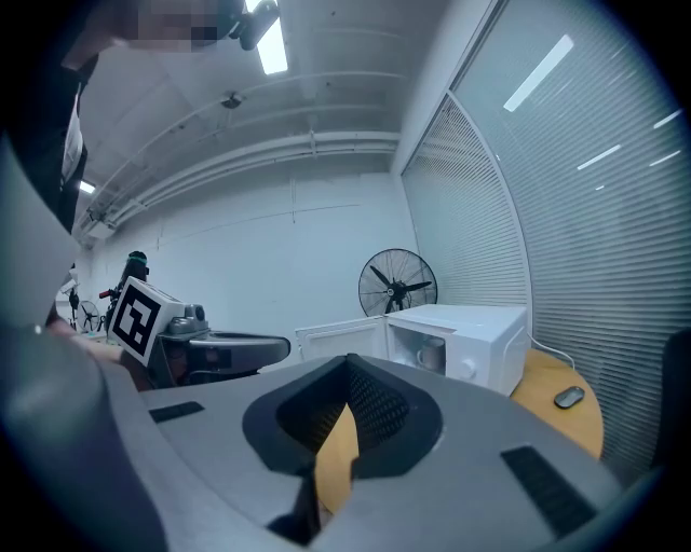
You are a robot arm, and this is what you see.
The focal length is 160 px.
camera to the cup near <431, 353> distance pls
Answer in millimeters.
497mm
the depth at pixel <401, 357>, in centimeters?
64.5cm
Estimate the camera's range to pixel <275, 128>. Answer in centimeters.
155.0cm
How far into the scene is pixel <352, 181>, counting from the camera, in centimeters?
198.0cm
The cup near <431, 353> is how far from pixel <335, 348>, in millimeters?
350mm
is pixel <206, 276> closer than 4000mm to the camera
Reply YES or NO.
YES
